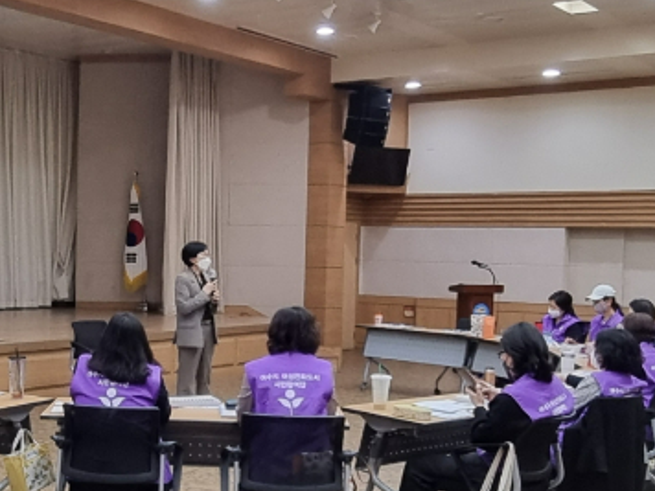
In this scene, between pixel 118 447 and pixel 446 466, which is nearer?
pixel 118 447

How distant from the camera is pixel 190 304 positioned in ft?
24.5

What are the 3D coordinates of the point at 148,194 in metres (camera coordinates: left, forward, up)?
(2.41, 12.96, 0.69)

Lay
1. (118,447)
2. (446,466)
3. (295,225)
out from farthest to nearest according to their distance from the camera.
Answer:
(295,225) → (446,466) → (118,447)

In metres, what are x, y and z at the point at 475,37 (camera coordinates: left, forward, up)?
(-1.62, 11.15, 2.30)

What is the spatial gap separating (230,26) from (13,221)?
13.9ft

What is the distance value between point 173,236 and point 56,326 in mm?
2415

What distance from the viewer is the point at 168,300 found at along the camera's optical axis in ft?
40.5

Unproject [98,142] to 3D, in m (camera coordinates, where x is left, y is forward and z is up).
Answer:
(3.11, 13.10, 1.41)

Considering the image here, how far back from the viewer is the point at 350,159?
12.9 metres

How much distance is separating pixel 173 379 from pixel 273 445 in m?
6.29

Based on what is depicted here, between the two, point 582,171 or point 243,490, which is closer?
point 243,490

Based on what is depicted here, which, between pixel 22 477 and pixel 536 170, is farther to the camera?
pixel 536 170

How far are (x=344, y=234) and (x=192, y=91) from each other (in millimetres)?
2848

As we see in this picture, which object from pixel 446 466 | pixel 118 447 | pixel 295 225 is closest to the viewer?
pixel 118 447

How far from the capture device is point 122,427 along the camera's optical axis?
3886 mm

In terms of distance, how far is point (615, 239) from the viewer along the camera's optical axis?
12810 mm

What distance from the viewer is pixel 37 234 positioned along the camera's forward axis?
1301 centimetres

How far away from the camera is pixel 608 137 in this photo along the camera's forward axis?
492 inches

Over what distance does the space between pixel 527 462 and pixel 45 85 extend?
10.3m

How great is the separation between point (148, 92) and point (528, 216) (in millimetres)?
5264

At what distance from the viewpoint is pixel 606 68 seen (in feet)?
38.4

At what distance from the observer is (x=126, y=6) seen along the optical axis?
9.48m
